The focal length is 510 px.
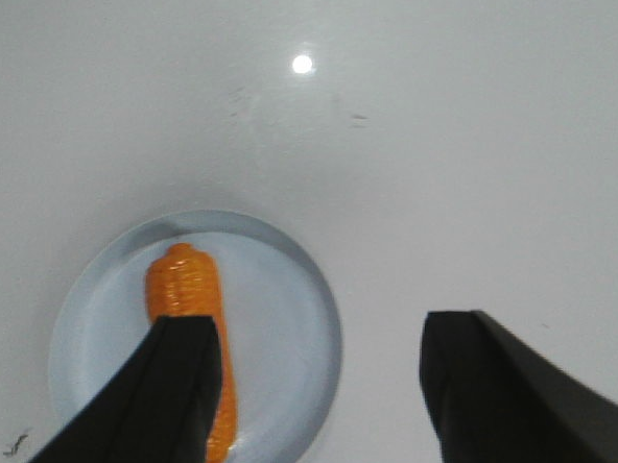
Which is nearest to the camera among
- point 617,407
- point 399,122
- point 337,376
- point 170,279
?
point 617,407

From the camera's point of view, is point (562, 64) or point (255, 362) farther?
point (562, 64)

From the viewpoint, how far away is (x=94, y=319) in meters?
0.339

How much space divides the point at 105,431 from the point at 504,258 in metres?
0.333

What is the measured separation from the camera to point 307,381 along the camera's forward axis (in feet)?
1.120

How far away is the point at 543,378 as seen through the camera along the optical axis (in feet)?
0.271

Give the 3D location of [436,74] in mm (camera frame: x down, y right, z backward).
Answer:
(-118, 96, -384)

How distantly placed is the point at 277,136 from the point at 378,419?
20.5 cm

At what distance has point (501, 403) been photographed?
0.085 metres

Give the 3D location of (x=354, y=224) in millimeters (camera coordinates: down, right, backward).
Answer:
(-5, 32, -361)

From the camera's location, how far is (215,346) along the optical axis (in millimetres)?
105

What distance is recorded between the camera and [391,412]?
34.2 centimetres

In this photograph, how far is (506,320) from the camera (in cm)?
35.7

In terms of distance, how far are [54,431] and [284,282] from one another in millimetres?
170

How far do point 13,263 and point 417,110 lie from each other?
29.8 centimetres

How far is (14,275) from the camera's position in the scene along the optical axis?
1.117 ft

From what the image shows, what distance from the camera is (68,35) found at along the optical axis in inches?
14.51

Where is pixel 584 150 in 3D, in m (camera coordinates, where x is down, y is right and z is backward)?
(-0.060, 0.203, -0.382)

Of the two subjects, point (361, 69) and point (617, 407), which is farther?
point (361, 69)

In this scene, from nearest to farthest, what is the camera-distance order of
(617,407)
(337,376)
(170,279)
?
(617,407), (170,279), (337,376)

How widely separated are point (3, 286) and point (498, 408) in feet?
1.126

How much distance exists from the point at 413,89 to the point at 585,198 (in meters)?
0.147
